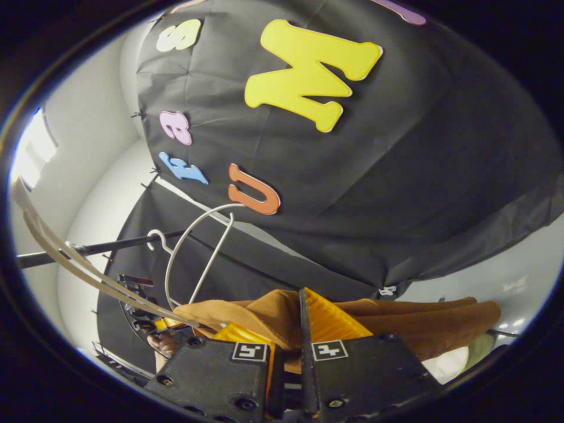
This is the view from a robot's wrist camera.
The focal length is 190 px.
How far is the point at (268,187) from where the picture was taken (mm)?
Looks like 767 mm.

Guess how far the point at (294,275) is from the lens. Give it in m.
The depth is 1.035 m.

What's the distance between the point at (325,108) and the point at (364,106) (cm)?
Straight line: 9.9 cm.

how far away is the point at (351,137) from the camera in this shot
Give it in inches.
17.4 in.

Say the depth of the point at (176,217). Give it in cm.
106.5 cm from the camera.

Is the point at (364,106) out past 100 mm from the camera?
yes

